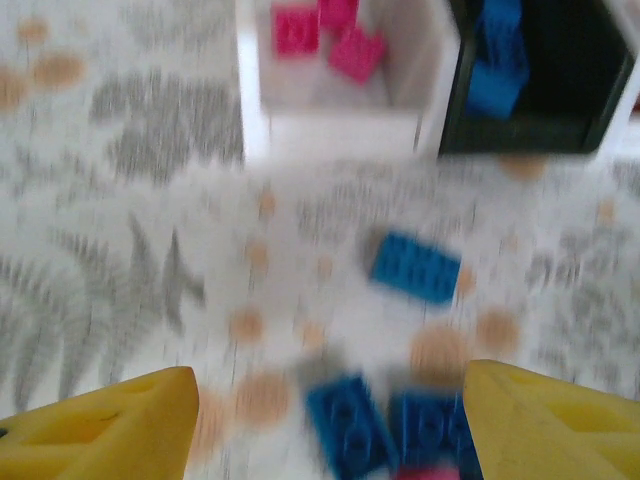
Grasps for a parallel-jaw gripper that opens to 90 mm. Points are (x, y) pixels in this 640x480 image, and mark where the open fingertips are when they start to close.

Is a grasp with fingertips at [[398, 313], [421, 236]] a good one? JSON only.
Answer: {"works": true}

